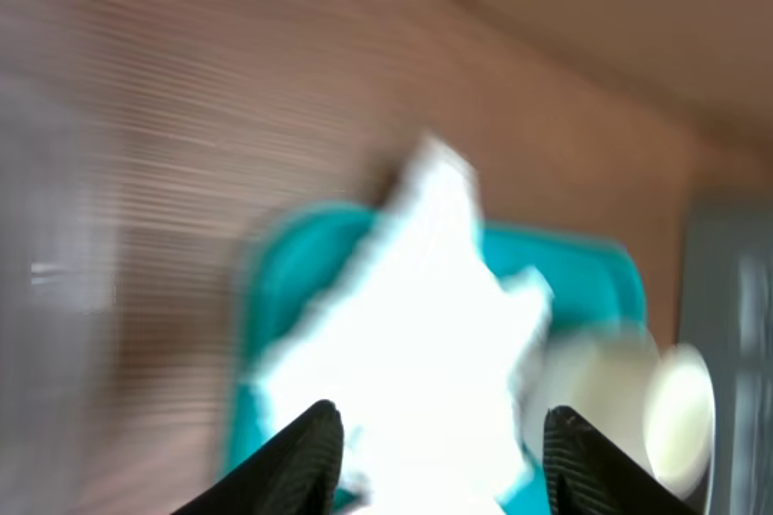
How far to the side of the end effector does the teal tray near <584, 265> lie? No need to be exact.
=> Right: 11 cm
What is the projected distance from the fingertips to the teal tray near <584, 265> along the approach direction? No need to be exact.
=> About 25 cm
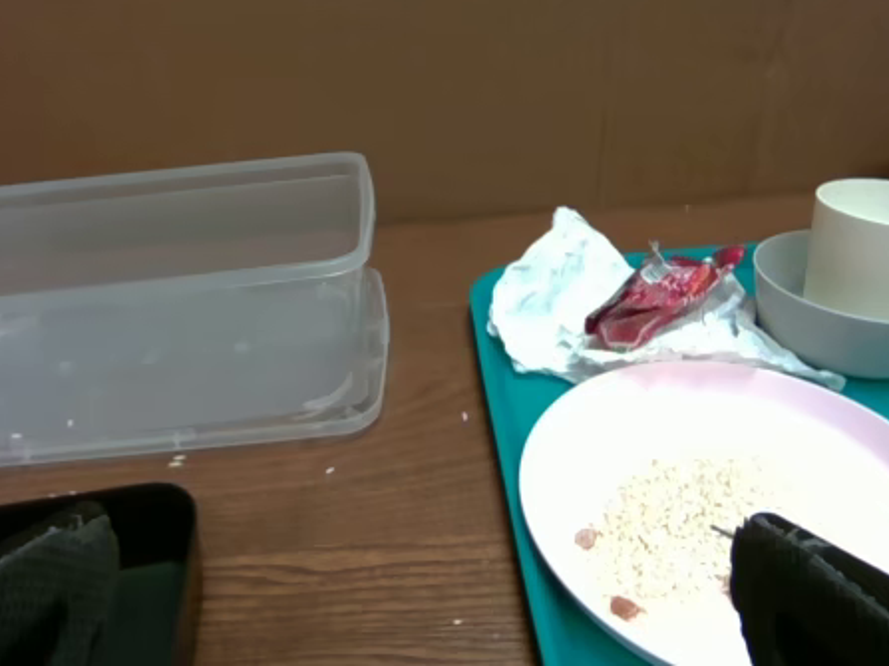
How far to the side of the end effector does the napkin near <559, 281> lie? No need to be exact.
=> Right: 9 cm
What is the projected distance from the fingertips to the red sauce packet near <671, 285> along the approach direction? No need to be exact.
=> About 31 cm
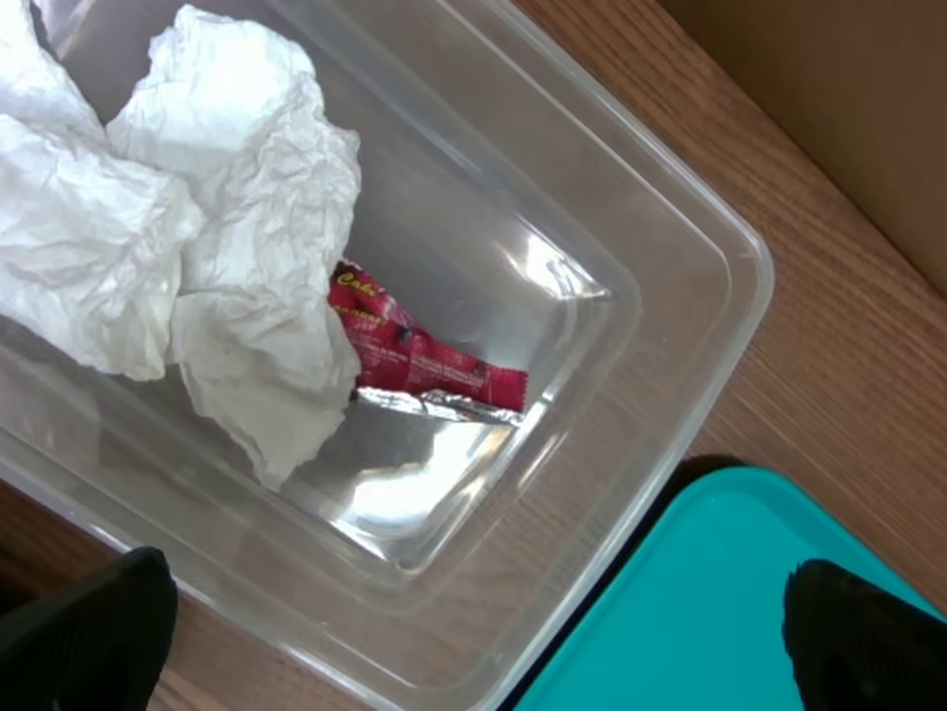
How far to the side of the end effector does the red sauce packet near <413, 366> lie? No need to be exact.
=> Left: 3 cm
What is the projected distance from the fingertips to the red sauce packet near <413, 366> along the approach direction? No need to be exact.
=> About 16 cm
